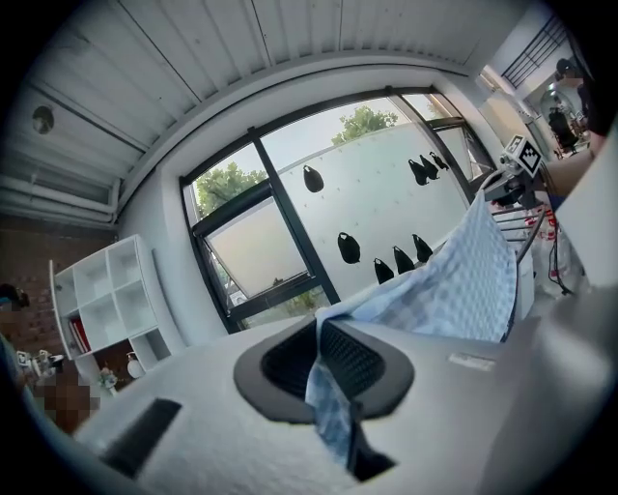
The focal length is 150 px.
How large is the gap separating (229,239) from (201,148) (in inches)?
37.64

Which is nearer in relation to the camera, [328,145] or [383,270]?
[383,270]

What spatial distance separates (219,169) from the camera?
1.271m

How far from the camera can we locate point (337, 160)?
1181 mm

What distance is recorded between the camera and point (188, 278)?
95.5cm

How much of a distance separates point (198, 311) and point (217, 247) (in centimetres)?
59.5

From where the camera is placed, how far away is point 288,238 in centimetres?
118.5

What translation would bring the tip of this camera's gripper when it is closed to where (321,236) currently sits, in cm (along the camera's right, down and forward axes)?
(5.2, -10.7, 104.1)

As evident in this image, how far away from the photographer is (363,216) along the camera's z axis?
1.139 metres

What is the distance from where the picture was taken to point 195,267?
1.062 meters

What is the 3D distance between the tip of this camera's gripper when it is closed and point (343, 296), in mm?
1091

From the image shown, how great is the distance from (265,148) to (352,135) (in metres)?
0.859

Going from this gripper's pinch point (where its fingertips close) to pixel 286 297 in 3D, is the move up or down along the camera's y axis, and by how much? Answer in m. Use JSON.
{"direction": "down", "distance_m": 0.361}

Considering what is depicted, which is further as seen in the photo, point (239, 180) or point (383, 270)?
point (239, 180)

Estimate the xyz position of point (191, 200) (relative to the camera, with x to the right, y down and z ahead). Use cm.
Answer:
(-128.6, -44.9, 124.4)

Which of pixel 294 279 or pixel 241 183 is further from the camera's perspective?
pixel 241 183

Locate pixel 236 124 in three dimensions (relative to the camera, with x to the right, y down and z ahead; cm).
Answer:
(-71.9, -110.4, 103.5)

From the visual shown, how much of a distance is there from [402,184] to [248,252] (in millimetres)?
1494

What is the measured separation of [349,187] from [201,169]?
153.4 cm

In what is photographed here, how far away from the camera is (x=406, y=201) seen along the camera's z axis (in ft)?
3.683

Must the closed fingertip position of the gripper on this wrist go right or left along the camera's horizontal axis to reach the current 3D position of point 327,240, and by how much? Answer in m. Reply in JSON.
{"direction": "right", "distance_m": 0.105}

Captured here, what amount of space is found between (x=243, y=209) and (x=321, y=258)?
0.793 m

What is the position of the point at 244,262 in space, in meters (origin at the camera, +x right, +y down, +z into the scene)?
(-0.611, 0.172, 1.218)

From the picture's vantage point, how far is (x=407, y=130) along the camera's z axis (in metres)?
1.158

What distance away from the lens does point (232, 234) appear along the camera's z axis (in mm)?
1234
